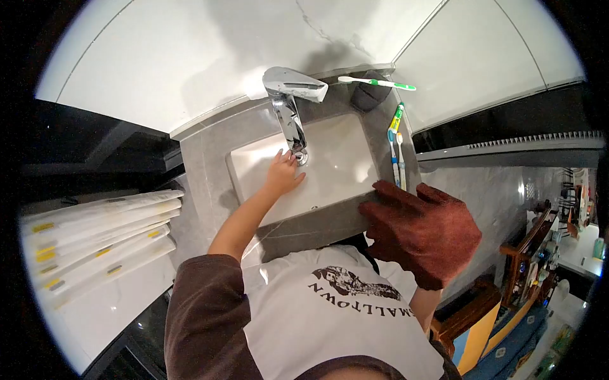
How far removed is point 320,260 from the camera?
40.7 centimetres

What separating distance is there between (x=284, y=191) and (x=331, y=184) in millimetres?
143

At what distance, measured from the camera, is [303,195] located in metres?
0.55

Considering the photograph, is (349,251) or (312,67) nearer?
(312,67)

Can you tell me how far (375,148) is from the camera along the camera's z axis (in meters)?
0.46

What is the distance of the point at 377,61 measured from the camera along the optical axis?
375 mm

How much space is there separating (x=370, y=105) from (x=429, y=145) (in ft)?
0.63

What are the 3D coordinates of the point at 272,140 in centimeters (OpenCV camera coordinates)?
(-12.0, -15.7, 53.2)

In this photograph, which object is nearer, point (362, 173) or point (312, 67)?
point (312, 67)

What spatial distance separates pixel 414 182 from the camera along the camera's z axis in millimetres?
476

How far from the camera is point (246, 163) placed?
52.0 centimetres

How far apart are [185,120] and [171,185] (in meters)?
1.11

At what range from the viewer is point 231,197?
447 millimetres

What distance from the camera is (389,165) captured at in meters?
0.46

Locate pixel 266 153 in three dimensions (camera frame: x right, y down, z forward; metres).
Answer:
(-0.139, -0.120, 0.533)

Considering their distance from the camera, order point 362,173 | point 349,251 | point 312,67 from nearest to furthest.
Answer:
1. point 312,67
2. point 349,251
3. point 362,173

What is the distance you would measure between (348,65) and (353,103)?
0.329 feet

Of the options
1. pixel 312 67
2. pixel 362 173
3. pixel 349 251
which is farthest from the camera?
pixel 362 173

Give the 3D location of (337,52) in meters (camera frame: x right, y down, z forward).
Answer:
(0.045, -0.289, 0.313)

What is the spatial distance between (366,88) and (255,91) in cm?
27.5

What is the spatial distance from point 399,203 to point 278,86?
282 millimetres

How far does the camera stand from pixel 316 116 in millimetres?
447
